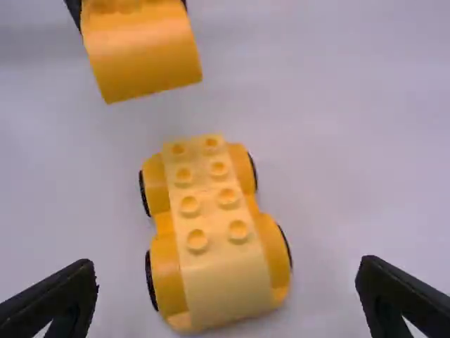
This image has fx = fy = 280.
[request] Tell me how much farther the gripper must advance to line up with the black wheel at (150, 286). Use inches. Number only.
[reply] 0.3
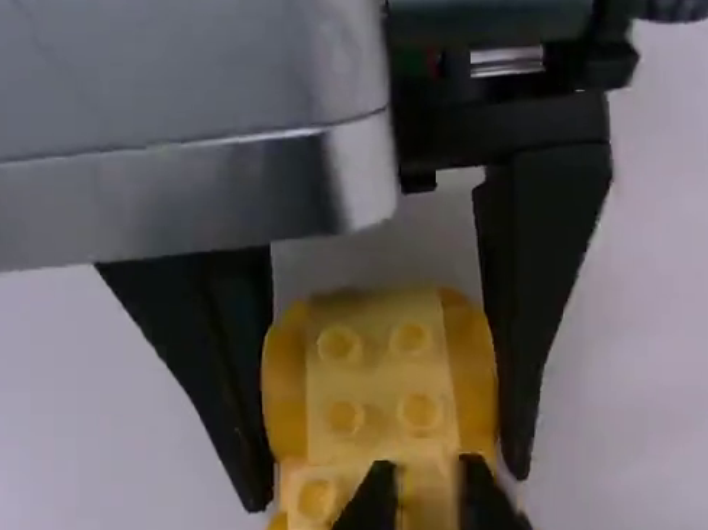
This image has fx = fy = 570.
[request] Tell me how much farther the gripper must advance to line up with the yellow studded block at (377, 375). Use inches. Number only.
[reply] 0.9
